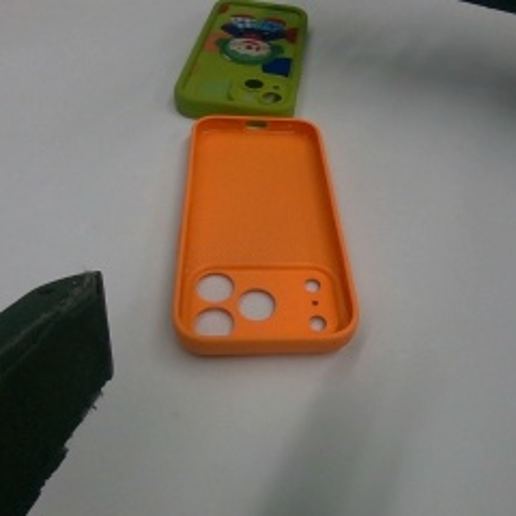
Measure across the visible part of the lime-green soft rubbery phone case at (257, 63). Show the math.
Actual size ~ 7.5 cm
Opposite edges: (190, 55), (299, 68)
Apparent size = sqrt((299 - 190)**2 + (68 - 55)**2) = 110 px
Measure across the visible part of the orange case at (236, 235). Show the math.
Actual size ~ 7.6 cm
Opposite edges: (181, 235), (340, 235)
Apparent size = 340 - 181 = 159 px
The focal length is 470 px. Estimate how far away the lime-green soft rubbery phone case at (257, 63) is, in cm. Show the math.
Distance = focal length * actual size / apparent size = 470 * 7.5 / 110 = 32.0 cm
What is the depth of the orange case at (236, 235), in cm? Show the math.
Distance = focal length * actual size / apparent size = 470 * 7.6 / 159 = 22.5 cm
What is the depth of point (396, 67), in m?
0.353
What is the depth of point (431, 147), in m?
0.294
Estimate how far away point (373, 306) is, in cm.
21.1
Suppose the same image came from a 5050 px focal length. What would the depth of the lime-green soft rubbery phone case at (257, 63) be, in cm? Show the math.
Distance = focal length * actual size / apparent size = 5050 * 7.5 / 110 = 344.3 cm
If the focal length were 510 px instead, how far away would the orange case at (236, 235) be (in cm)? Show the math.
Distance = focal length * actual size / apparent size = 510 * 7.6 / 159 = 24.4 cm
